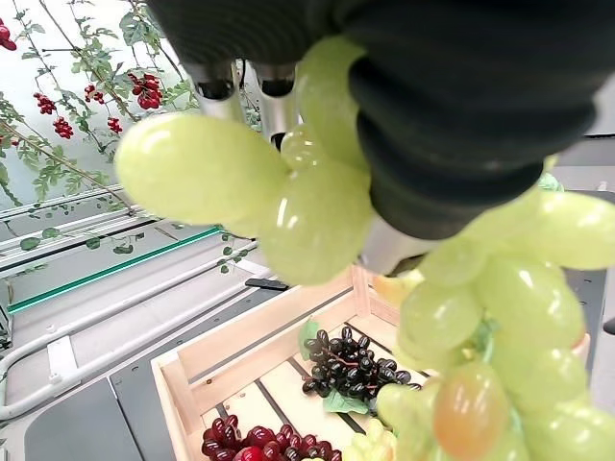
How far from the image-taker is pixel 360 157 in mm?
76

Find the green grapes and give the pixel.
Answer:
[317, 211]

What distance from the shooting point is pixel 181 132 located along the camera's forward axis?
7.7 cm

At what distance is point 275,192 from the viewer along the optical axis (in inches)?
3.43

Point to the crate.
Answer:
(221, 347)

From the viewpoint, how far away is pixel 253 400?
45.7 cm

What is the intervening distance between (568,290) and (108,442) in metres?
0.560

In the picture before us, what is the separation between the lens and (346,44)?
63mm

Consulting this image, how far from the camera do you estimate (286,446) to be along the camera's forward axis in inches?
13.85

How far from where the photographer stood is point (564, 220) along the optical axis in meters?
0.080

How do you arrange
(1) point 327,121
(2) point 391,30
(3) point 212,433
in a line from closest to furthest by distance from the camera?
(2) point 391,30 < (1) point 327,121 < (3) point 212,433

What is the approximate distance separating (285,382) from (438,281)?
0.442 metres

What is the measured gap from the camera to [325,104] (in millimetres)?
73

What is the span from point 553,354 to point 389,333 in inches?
19.35

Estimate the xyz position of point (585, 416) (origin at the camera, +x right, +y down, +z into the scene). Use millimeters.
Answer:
(81, 50, 89)

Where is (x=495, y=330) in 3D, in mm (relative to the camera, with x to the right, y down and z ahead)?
(58, 27, 98)

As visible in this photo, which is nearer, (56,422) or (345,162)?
(345,162)

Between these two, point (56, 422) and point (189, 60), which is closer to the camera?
point (189, 60)

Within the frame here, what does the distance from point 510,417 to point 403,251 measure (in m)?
0.069
